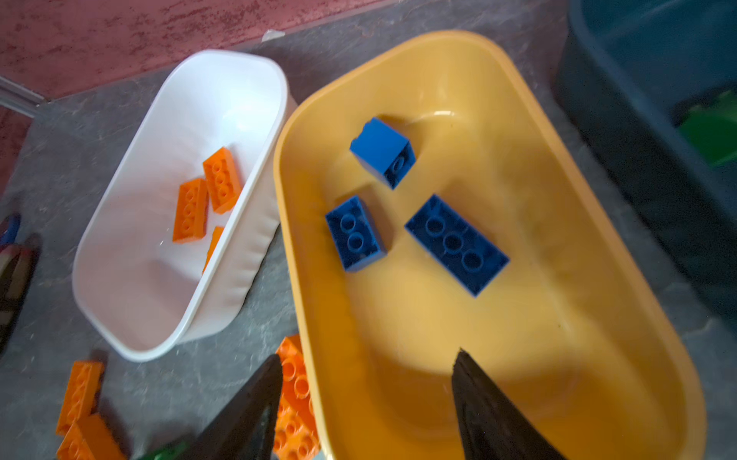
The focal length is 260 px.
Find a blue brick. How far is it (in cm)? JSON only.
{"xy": [454, 242], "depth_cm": 17.7}
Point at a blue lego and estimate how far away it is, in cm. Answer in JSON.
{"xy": [382, 150], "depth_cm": 19.7}
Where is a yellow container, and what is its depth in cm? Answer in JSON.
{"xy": [566, 331], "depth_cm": 16.0}
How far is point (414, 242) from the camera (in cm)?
20.4
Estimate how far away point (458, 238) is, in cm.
17.5
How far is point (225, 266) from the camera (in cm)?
19.8
